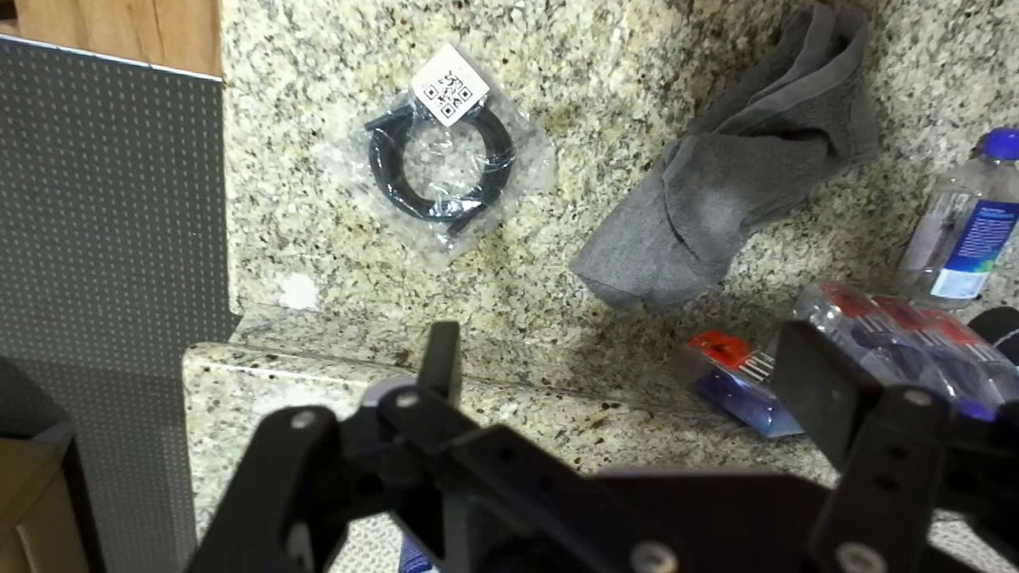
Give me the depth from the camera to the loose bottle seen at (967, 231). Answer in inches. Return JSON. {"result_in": 21.8}
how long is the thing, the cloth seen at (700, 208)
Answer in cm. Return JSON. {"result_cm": 32.0}
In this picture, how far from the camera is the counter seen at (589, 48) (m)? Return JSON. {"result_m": 0.517}
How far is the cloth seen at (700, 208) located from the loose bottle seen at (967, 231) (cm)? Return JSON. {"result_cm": 27.1}
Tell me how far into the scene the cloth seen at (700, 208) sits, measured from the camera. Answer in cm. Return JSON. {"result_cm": 51.2}
